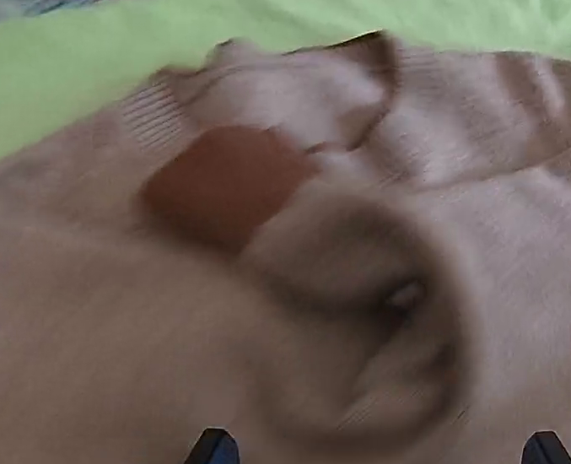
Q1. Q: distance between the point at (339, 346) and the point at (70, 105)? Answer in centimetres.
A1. That's roughly 20.8 cm.

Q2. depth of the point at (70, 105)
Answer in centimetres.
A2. Maybe 27.6 cm.

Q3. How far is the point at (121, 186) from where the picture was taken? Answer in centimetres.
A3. Depth: 23.5 cm.

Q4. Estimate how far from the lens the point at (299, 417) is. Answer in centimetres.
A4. Roughly 15.4 cm from the viewpoint.

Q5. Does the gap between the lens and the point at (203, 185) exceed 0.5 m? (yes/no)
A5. No

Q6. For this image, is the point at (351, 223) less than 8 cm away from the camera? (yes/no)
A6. No

